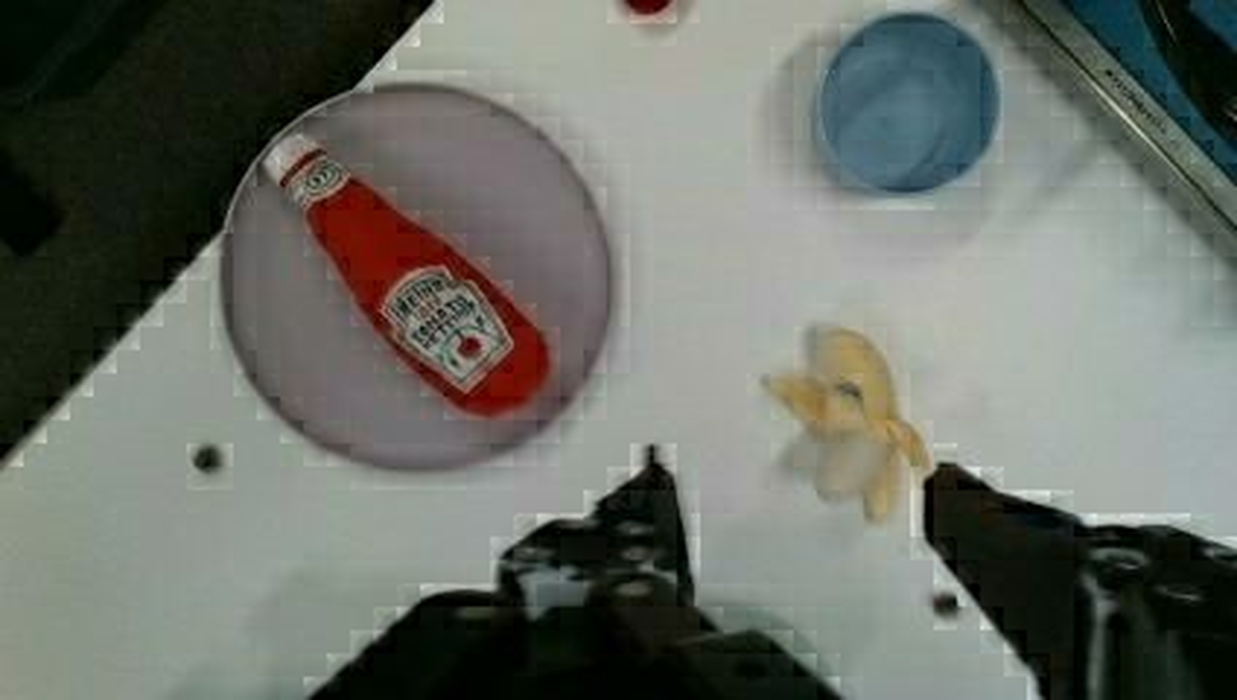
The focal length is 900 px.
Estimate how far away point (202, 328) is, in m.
0.577
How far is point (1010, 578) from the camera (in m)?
0.145
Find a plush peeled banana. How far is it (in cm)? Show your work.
Pixel: (838, 398)
Endpoints: (816, 352), (892, 509)
Apparent size = √((892 - 816)² + (509 - 352)²) = 174 px
Real size ≈ 11.3 cm
Distance = focal length · real size / apparent size = 900 · 11.3 / 174 = 58.4 cm
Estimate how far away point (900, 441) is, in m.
0.580
